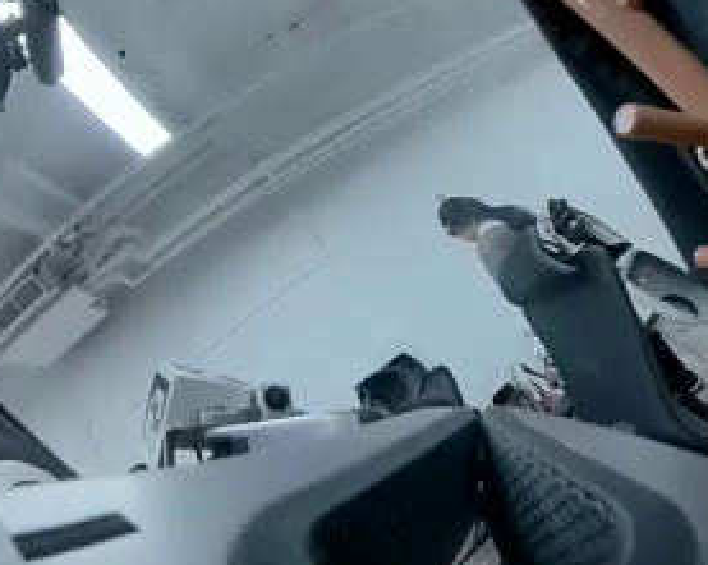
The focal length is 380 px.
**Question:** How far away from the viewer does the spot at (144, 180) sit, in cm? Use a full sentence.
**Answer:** From where the picture was taken, the spot at (144, 180) is about 322.2 cm away.

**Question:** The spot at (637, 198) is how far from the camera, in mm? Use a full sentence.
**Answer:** Measured from the camera, the spot at (637, 198) is 2804 mm away.

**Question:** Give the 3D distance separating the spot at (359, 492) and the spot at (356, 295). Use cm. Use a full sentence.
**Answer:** The Euclidean distance from the spot at (359, 492) to the spot at (356, 295) measures 315.0 cm.

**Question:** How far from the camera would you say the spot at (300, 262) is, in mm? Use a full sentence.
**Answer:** From where the picture was taken, the spot at (300, 262) is about 3361 mm away.

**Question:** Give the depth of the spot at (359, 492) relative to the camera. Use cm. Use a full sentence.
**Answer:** In this image, the depth of the spot at (359, 492) is roughly 7.2 cm.

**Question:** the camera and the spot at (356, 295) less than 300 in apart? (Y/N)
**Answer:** Y

